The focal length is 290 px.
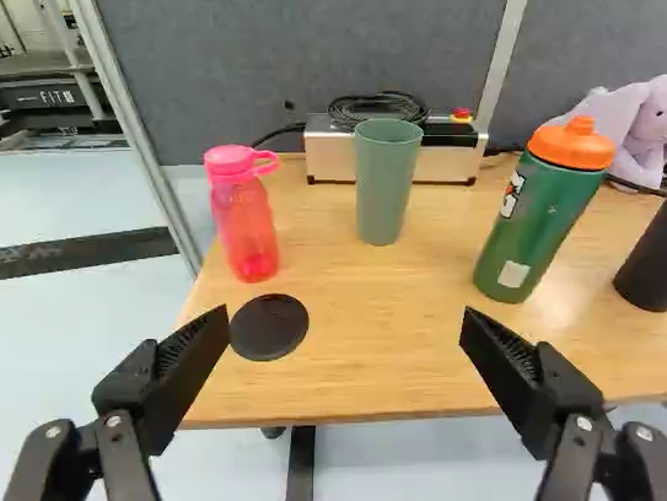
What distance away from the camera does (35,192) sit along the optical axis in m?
1.943

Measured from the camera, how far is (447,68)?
0.632 m

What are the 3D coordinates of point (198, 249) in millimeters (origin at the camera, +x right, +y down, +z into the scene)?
(-420, -3, 934)

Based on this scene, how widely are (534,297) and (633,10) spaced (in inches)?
27.46

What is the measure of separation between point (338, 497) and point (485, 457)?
417 millimetres

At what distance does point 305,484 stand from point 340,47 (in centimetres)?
101.5

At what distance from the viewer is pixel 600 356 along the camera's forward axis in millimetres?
303

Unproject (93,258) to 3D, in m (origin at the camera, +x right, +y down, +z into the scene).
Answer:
(-1.146, 0.037, 1.442)

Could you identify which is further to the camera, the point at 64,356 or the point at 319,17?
the point at 64,356

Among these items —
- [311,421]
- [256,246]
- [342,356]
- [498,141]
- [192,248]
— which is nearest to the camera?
[311,421]

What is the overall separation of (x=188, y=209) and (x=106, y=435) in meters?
0.846

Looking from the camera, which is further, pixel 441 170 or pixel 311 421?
pixel 441 170

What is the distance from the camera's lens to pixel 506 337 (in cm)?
14.1

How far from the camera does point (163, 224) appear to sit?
1.643 meters

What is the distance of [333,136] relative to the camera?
525 millimetres

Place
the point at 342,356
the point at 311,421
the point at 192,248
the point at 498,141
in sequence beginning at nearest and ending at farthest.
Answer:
the point at 311,421
the point at 342,356
the point at 498,141
the point at 192,248

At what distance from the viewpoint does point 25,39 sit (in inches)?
184.41

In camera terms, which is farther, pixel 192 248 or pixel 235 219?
pixel 192 248

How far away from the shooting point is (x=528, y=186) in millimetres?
273

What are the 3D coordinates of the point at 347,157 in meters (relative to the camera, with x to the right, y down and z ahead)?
(0.027, -0.176, 0.551)

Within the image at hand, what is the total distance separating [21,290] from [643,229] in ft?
6.760

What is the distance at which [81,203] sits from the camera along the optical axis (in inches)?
72.12

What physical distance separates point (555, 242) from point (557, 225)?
0.024m
